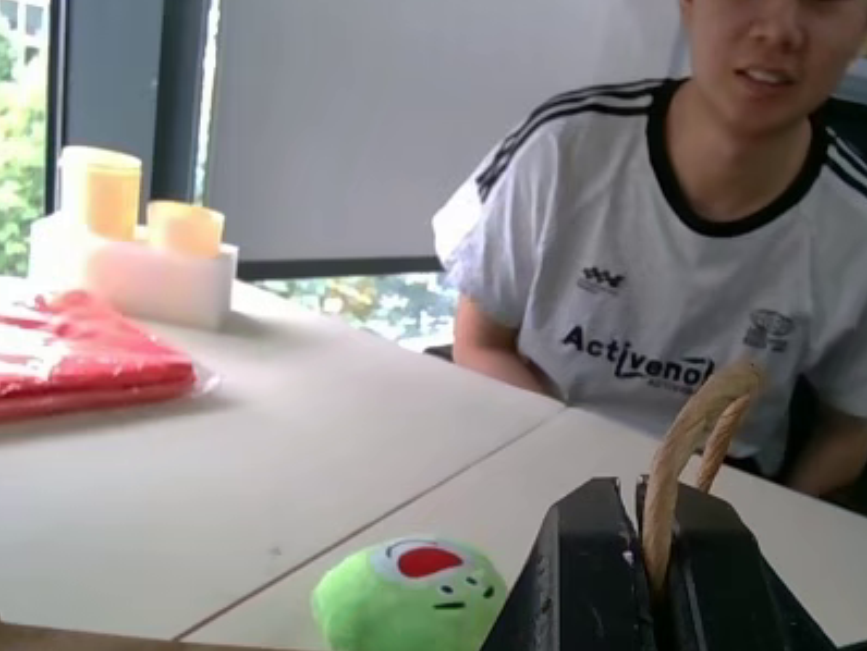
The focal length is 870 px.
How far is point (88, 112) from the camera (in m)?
0.991
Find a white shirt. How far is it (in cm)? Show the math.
Pixel: (576, 242)
Edges: (542, 108), (847, 412)
Span in pixels = √((847 - 542)² + (412 - 108)²) = 431 px
True span ≈ 44.5 cm
Distance from the camera = focal length × true span / span in pixels = 870 × 44.5 / 431 = 89.8 cm
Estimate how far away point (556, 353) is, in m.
0.915
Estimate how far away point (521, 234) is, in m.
0.894
